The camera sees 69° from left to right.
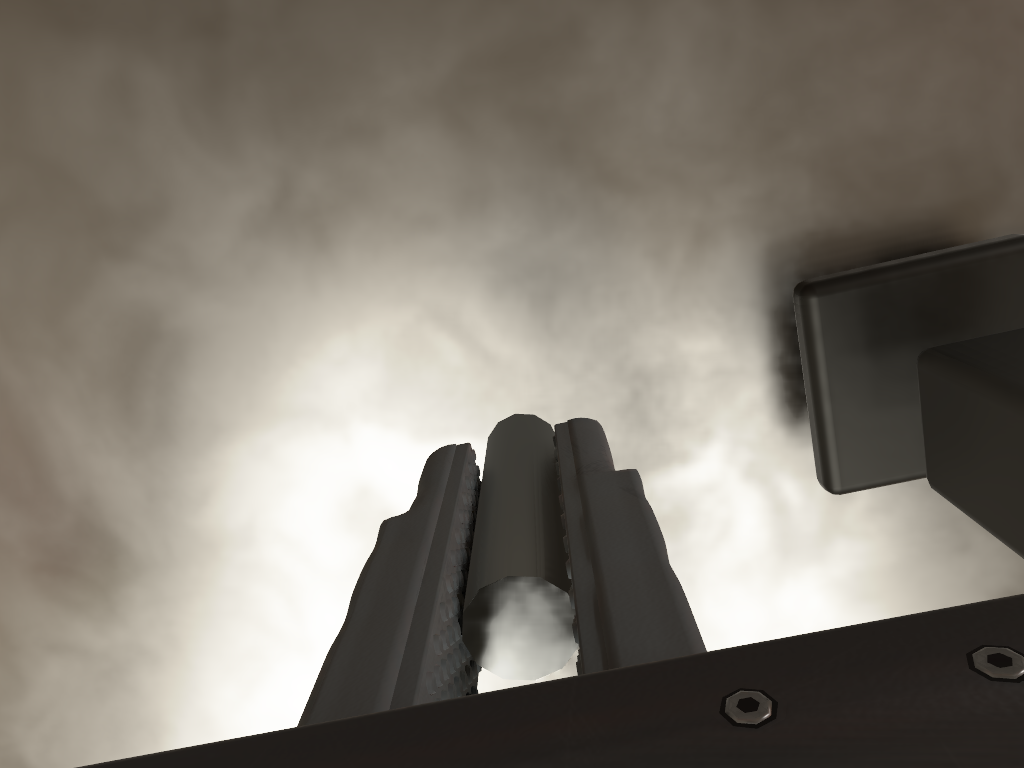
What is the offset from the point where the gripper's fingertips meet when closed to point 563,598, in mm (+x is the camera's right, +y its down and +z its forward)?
(6, 12, -63)

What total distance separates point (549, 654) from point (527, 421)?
0.080 m

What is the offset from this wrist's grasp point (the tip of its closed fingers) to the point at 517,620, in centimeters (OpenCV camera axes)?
(-0.2, 1.6, -6.2)

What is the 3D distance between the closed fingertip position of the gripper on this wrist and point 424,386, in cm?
17.5

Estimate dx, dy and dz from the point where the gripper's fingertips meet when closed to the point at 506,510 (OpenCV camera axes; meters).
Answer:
(-0.004, 0.002, -0.039)

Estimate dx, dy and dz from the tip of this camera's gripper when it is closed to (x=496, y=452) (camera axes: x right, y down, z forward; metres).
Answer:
(-0.006, -0.006, -0.004)

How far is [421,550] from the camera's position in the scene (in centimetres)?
12.9

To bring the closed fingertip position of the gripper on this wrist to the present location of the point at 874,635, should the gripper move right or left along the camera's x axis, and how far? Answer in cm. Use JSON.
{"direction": "right", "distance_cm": 3.0}

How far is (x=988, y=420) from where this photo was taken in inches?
8.67

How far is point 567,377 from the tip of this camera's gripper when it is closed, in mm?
170

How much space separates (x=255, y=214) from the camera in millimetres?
333

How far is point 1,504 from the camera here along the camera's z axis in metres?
0.373

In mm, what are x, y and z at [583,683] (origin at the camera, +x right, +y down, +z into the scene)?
(7, 28, 71)

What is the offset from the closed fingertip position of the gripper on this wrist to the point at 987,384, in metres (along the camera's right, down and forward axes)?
(0.137, -0.023, 0.036)

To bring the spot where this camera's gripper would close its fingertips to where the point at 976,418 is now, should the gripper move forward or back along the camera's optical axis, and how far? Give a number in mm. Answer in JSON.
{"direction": "forward", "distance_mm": 42}

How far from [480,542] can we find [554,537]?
0.014 m

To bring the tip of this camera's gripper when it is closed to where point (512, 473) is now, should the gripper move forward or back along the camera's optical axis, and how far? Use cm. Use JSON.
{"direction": "back", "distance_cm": 2.3}

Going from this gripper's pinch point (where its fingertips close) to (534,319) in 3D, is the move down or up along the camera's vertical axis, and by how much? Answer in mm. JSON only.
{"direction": "up", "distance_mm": 52}

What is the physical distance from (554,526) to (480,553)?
16mm

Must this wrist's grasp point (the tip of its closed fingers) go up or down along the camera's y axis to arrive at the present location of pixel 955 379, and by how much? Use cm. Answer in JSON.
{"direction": "up", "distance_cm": 2.4}
